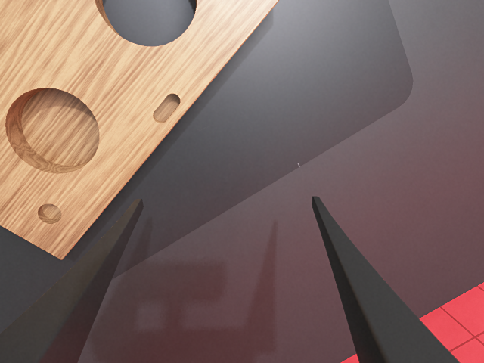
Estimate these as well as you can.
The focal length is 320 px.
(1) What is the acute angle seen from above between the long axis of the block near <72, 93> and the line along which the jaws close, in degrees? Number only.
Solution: 47
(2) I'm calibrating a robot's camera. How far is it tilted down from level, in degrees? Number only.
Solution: 70
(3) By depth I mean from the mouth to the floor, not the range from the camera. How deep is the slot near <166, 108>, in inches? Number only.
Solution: 0.3
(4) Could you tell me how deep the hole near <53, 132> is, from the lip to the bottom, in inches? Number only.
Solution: 0.7
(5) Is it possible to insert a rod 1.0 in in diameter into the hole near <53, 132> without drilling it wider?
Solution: yes
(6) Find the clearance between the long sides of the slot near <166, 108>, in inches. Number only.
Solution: 0.3
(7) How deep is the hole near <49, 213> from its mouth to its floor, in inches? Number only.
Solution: 0.3
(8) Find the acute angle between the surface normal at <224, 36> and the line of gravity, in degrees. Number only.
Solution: 0
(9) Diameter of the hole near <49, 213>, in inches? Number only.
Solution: 0.5
